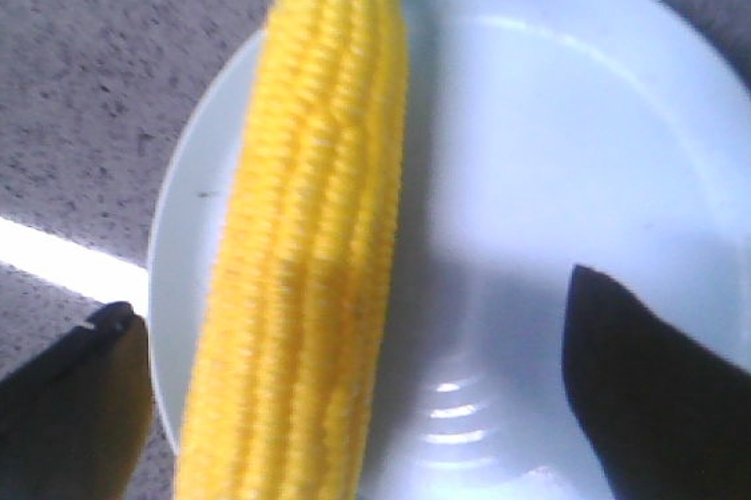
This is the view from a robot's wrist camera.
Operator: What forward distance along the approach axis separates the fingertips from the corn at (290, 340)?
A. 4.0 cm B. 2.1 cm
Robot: A.
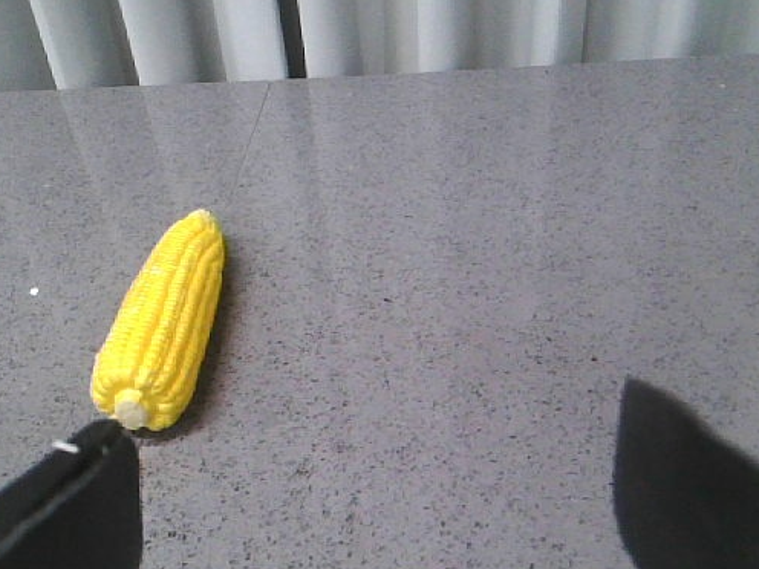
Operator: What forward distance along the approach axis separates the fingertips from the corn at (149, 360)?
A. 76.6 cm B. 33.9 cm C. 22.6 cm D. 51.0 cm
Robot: C.
